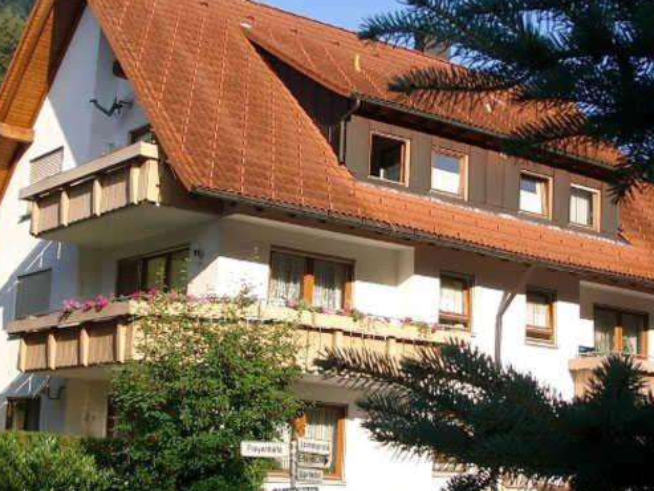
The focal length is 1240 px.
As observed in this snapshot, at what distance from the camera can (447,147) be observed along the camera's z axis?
24.8 meters

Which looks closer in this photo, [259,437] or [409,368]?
[409,368]

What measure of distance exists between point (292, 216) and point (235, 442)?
6020mm

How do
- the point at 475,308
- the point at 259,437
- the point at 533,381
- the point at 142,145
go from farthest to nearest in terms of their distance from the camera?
the point at 475,308 → the point at 142,145 → the point at 259,437 → the point at 533,381

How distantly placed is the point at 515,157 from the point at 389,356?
54cm

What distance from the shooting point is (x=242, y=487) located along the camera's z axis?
17.0 meters

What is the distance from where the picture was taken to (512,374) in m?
2.70

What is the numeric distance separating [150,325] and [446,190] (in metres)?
8.99

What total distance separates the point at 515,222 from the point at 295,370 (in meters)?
9.69

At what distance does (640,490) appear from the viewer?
8.38ft

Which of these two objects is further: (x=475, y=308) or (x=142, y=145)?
(x=475, y=308)

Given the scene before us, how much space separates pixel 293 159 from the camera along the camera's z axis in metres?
22.7

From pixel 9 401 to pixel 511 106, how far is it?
86.3 ft

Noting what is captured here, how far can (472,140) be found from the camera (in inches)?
990

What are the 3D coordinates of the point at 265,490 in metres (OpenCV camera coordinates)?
(-0.95, 3.81, 19.36)

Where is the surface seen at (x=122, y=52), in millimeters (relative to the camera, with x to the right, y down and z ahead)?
(-3824, -3613, 23343)

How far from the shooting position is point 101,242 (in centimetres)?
2504

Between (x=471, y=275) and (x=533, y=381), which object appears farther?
(x=471, y=275)

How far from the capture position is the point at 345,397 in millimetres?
23111

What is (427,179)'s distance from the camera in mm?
24337

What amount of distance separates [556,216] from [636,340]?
4216mm

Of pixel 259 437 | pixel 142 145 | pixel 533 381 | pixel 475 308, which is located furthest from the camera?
pixel 475 308

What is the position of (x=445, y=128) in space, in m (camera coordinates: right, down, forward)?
(2.33, -2.32, 24.49)
